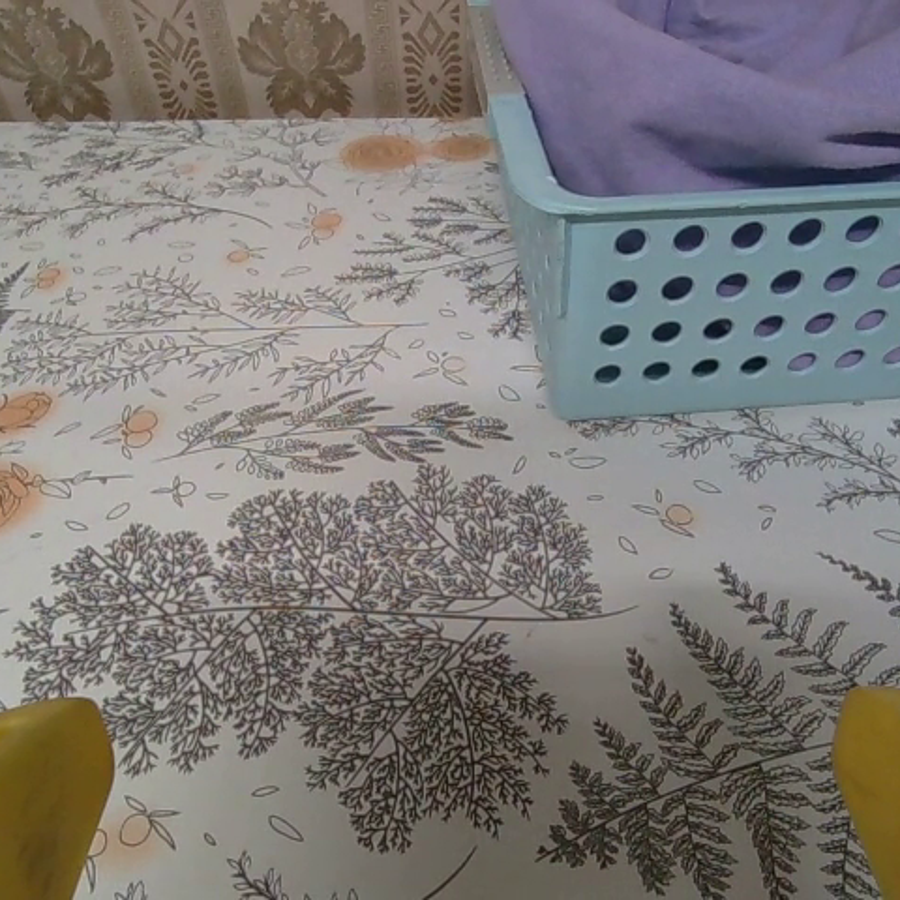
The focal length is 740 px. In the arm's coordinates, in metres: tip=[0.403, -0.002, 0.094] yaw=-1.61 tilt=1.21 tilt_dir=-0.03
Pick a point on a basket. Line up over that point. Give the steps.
Basket: pixel (760, 300)
Going straight down, the gripper lands at: (483, 888)
Offset right in the image ~ 0.080 m
Offset up in the image ~ 0.127 m
Image right, in the arm's axes = (cos(yaw), sin(yaw)) = (cos(-1.61), sin(-1.61)) = (-0.039, -0.999)
Image up, in the arm's axes = (-sin(yaw), cos(yaw)) = (0.999, -0.039)
Move = offset right * image right + offset up * image up = 0.080 * (-0.039, -0.999) + 0.127 * (0.999, -0.039) = (0.124, -0.085) m
Target = tip + move = (0.403, -0.002) + (0.124, -0.085) = (0.527, -0.087) m
Distance to move = sqrt(0.124**2 + (-0.085)**2) = 0.150 m
Lined up already (within 0.02 m)? 0.150 >= 0.02, so no
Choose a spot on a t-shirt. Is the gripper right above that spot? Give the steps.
T-shirt: pixel (739, 85)
Going straight down, the gripper lands at: (483, 888)
Offset right in the image ~ 0.063 m
Offset up in the image ~ 0.130 m
Image right, in the arm's axes = (cos(yaw), sin(yaw)) = (cos(-1.61), sin(-1.61)) = (-0.039, -0.999)
Image up, in the arm's axes = (-sin(yaw), cos(yaw)) = (0.999, -0.039)
Move = offset right * image right + offset up * image up = 0.063 * (-0.039, -0.999) + 0.130 * (0.999, -0.039) = (0.127, -0.068) m
Target = tip + move = (0.403, -0.002) + (0.127, -0.068) = (0.530, -0.070) m
Distance to move = sqrt(0.127**2 + (-0.068)**2) = 0.144 m
Lined up (within 0.02 m)? 0.144 >= 0.02, so no
